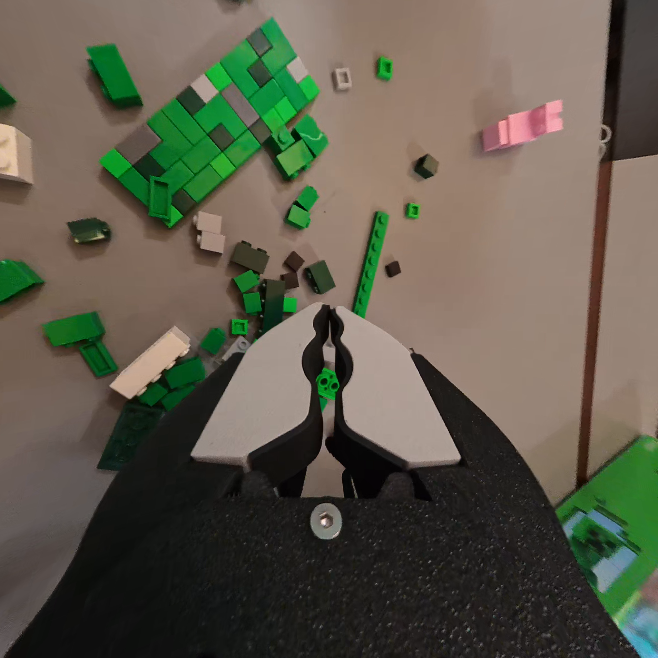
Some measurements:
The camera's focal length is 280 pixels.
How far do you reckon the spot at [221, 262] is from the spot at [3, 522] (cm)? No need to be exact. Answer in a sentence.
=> Going straight from the spot at [221, 262] to the spot at [3, 522] covers 15 cm.
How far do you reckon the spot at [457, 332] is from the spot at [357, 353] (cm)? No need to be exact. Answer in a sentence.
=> Going straight from the spot at [457, 332] to the spot at [357, 353] covers 14 cm.
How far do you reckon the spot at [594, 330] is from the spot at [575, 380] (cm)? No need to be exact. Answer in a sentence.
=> Going straight from the spot at [594, 330] to the spot at [575, 380] covers 5 cm.
